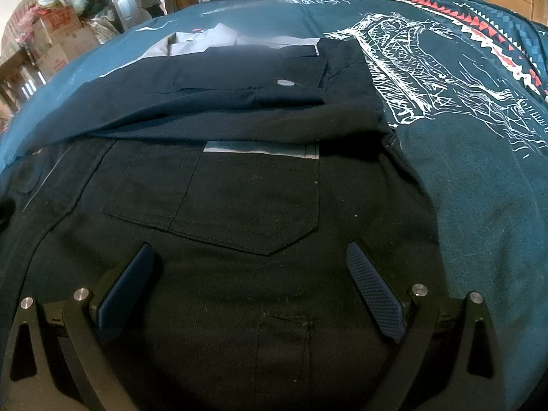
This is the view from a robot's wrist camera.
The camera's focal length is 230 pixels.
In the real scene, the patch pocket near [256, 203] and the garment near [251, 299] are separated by 4.9cm, point to point.
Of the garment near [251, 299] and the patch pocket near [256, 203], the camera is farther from the patch pocket.
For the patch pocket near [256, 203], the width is 7.3cm.
